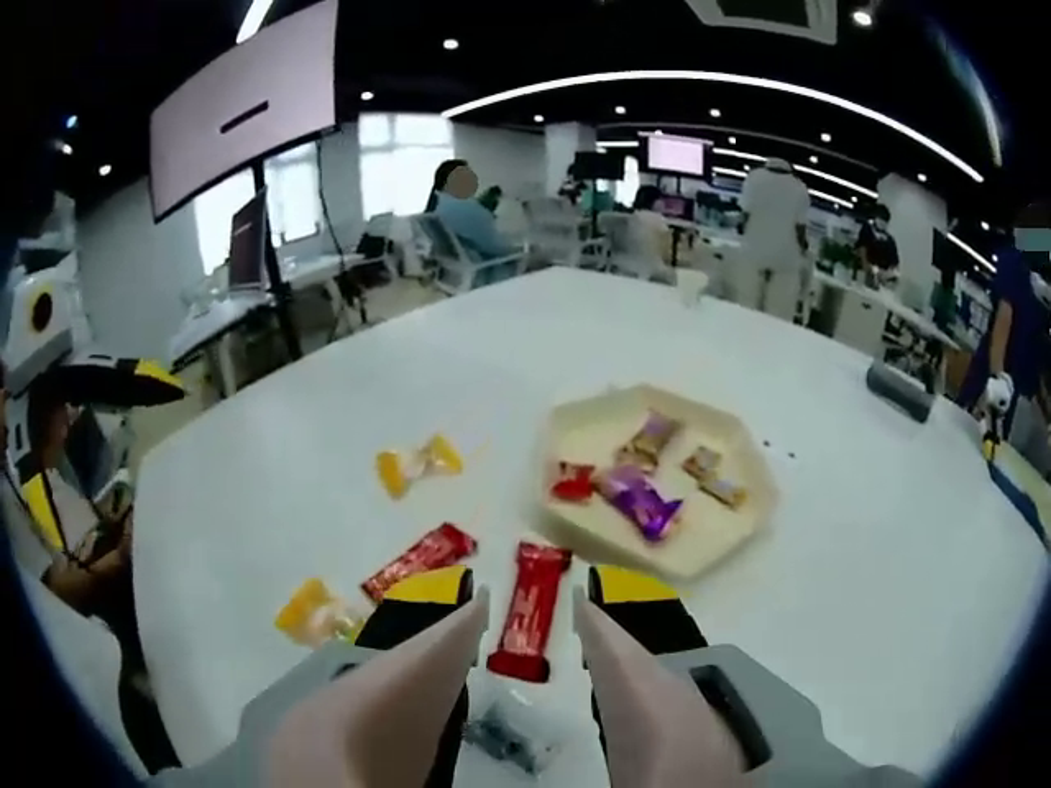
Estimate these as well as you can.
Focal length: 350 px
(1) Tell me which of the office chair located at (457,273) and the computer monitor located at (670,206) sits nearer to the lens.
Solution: Between the office chair located at (457,273) and the computer monitor located at (670,206), the one closer to the camera is the office chair.
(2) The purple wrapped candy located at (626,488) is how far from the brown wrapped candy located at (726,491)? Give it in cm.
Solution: The estimated distance from the purple wrapped candy located at (626,488) to the brown wrapped candy located at (726,491) is 9.5 centimeters.
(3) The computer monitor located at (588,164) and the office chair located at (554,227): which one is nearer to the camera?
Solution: Comparing the computer monitor located at (588,164) and the office chair located at (554,227), the smaller distance from the camera belongs to the office chair.
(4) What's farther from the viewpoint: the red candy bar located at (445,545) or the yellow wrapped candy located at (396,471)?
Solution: Between the yellow wrapped candy located at (396,471) and the red candy bar located at (445,545), the one that lies farther from the camera is the yellow wrapped candy.
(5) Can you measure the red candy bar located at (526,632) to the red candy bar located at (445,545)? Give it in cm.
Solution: The 3D distance between the red candy bar located at (526,632) and the red candy bar located at (445,545) comes to 8.4 centimeters.
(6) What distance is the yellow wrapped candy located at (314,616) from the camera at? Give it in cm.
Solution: From the lens, the yellow wrapped candy located at (314,616) is about 16.1 centimeters away.
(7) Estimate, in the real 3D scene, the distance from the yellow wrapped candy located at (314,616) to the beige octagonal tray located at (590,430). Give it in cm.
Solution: The actual distance between the yellow wrapped candy located at (314,616) and the beige octagonal tray located at (590,430) is close to 28.5 centimeters.
